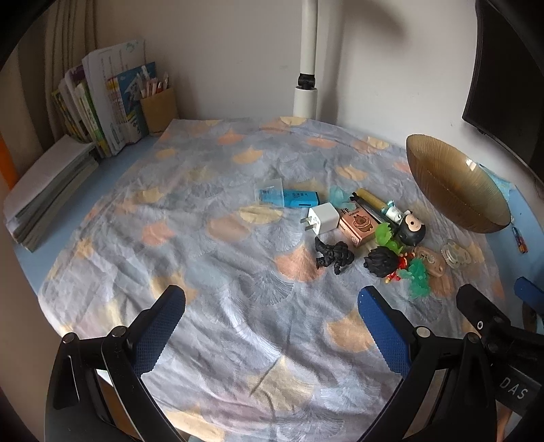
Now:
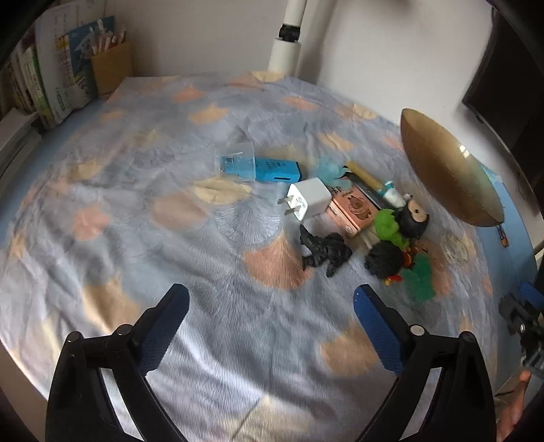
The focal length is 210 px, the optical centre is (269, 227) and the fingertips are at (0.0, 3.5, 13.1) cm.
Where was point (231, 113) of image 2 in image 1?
[265, 155]
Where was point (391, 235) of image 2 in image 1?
[387, 242]
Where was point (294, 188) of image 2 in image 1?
[312, 211]
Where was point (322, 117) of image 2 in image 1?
[339, 153]
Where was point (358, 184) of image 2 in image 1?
[364, 205]
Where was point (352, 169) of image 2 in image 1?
[360, 194]
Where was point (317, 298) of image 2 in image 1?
[327, 289]
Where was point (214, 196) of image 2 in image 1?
[254, 218]
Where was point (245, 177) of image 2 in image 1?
[277, 205]
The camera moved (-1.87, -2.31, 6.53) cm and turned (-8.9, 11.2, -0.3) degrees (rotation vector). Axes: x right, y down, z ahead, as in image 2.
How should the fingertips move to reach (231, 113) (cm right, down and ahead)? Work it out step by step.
In image 1: (265, 155)
Lens distortion: too large to triangulate
Depth ≈ 24.5 cm
Right of the camera ≈ -5.1 cm
Down from the camera ≈ -15.1 cm
From the fingertips = (right, down, depth) - fingertips = (-5.1, -15.1, 24.5) - (0.0, 3.5, 13.1) = (-5.1, -18.6, 11.4) cm
Between the fingers? no
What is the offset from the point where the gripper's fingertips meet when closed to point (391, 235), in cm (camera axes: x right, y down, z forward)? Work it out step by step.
In image 1: (387, 242)
Lens distortion: large, but it mostly cancels out here
With the camera's turn undone = (387, 242) rotated by (8.9, -11.2, 0.3) degrees = (338, 210)
Disparity in x = 338 - 391 = -53 px
Pixels from centre = 338 - 269 = 69 px
Depth = (focal length · move right - pixels from centre · move ahead) / disparity = (210 · (-1.87) - 69 · 6.53) / (-53) = (-392.7 - 450.57) / (-53) = -843.27 / (-53) = 15.9 cm
Right of the camera ≈ 10.6 cm
Down from the camera ≈ 0.7 cm
From the fingertips = (right, down, depth) - fingertips = (10.6, 0.7, 15.9) - (0.0, 3.5, 13.1) = (10.6, -2.8, 2.8) cm
Between the fingers? no
